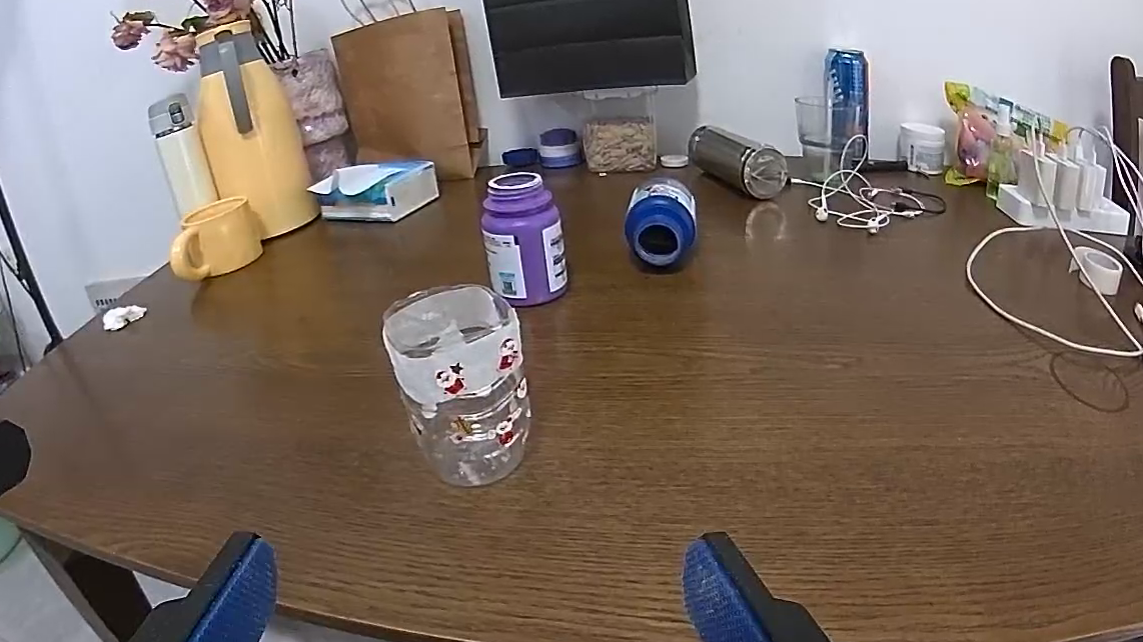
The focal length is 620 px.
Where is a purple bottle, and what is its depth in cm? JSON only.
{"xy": [522, 237], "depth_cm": 46.4}
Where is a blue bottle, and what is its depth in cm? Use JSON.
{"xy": [661, 224], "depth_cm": 48.0}
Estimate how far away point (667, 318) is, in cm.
44.9
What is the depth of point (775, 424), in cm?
32.7
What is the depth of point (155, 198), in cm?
117.5
